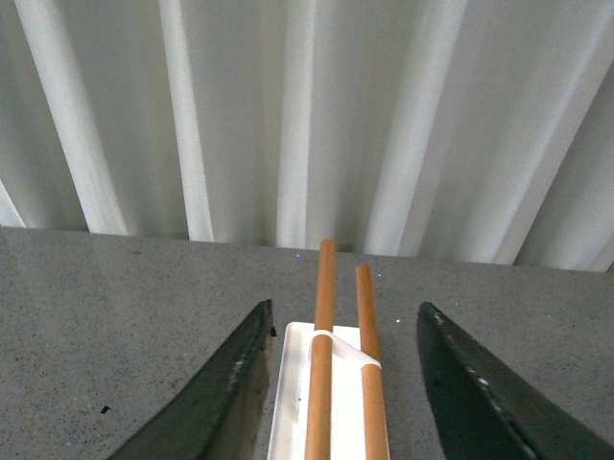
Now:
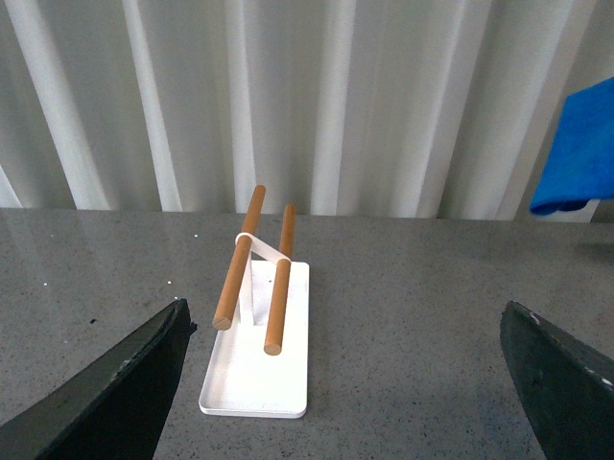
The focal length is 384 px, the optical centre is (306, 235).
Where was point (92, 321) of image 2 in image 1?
[104, 410]
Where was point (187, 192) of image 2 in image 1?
[221, 221]
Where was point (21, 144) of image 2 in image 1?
[26, 154]
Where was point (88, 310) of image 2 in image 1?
[100, 391]
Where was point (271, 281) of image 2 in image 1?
hidden
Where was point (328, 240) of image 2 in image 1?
[391, 291]
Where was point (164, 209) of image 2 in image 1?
[192, 239]
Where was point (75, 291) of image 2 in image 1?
[83, 359]
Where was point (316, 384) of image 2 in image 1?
out of view
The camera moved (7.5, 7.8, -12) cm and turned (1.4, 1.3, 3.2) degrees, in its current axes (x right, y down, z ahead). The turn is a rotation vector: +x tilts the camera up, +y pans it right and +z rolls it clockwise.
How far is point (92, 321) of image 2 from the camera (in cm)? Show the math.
Match in image 1: (104, 410)
Lens distortion: small
Without the rotation = (104, 410) rotated by (-1.4, -1.3, -3.2) degrees = (101, 435)
Parallax in y = 435 - 321 = 114 px
Pixels from centre = 435 - 235 = 200 px
Depth = (focal length · move down - pixels from centre · move ahead) / parallax = (384 · 7.8 - 200 · (-12)) / 114 = (2995.2 - (-2400)) / 114 = 5395.2 / 114 = 47.3 cm
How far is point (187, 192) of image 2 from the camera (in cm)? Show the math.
Match in image 1: (221, 221)
Lens distortion: small
Without the rotation = (221, 221) rotated by (-1.4, -1.3, -3.2) degrees = (211, 235)
Parallax in y = 235 - 192 = 43 px
Pixels from centre = 235 - 235 = 0 px
Depth = (focal length · move down - pixels from centre · move ahead) / parallax = (384 · 7.8 - 0 · (-12)) / 43 = (2995.2 - 0) / 43 = 2995.2 / 43 = 69.7 cm
